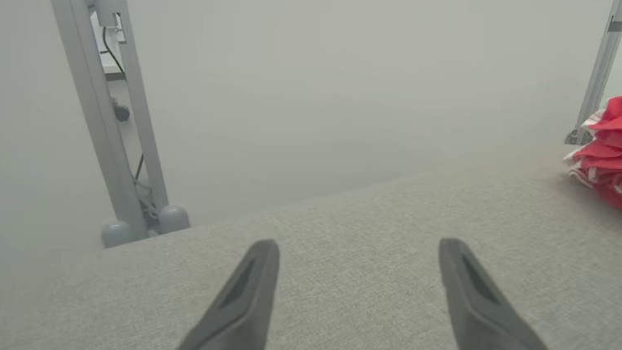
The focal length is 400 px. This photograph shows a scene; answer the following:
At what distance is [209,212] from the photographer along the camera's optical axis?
0.657 metres

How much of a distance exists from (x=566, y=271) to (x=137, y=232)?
1.838ft

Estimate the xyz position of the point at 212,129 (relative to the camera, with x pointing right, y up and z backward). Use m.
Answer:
(-0.138, 0.064, -0.610)

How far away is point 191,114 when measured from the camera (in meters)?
0.592

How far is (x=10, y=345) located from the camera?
0.720ft

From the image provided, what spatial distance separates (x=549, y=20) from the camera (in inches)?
30.90

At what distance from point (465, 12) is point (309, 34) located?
11.57 inches

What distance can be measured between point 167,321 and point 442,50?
0.651 metres

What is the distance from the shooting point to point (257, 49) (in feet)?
1.945

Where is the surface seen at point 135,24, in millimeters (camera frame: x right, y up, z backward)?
(-206, 177, -528)

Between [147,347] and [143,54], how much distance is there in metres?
0.426

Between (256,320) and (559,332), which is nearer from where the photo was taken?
(256,320)

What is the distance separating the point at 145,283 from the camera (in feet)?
0.864

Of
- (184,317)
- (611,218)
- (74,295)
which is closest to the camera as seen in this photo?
(184,317)

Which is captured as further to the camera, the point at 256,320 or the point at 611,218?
the point at 611,218

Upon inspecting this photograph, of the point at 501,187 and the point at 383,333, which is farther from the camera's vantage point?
the point at 501,187

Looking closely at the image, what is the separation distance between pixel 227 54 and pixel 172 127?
0.123 meters

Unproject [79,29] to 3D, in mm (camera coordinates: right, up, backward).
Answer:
(-256, 160, -501)

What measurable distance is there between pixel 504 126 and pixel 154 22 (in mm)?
688

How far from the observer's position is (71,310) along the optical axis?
0.801 feet

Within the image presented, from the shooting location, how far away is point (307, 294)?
237mm

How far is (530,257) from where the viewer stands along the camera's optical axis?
0.841 feet

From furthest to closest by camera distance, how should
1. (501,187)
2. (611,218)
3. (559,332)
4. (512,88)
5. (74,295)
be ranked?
(512,88)
(501,187)
(611,218)
(74,295)
(559,332)
